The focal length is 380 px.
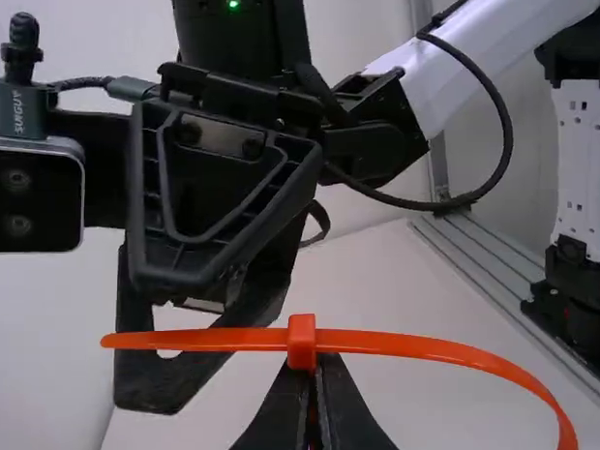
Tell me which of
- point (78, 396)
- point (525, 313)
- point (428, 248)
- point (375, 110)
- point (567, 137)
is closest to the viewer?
point (375, 110)

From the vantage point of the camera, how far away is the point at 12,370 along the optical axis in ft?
1.663

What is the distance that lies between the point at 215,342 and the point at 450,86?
0.234m

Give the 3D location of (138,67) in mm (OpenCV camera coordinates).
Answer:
(-327, -320, 772)

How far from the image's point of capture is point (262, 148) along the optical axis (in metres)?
0.132

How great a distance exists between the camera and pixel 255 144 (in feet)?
0.434

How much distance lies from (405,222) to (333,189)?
0.211 metres

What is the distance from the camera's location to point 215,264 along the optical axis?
0.297ft

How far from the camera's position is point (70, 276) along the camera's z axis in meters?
0.697

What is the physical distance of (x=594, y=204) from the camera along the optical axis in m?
0.363

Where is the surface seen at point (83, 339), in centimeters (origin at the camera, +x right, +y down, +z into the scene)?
(-38.1, 20.1, 67.0)

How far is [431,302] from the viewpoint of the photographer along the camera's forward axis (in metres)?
0.684

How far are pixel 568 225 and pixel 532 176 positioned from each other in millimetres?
729

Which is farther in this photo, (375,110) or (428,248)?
(428,248)

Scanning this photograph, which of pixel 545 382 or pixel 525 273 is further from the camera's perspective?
pixel 525 273

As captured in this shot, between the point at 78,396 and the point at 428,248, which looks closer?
the point at 78,396

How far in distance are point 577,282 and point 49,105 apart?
50.0 cm

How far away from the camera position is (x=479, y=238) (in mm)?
773

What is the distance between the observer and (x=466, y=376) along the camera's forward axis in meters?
0.527

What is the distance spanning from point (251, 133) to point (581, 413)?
1.765 feet

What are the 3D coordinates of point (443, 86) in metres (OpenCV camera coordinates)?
(0.096, -0.093, 0.250)

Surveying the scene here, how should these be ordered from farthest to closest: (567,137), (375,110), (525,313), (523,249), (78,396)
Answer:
(523,249)
(78,396)
(525,313)
(567,137)
(375,110)

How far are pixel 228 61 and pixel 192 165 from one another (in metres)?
0.097
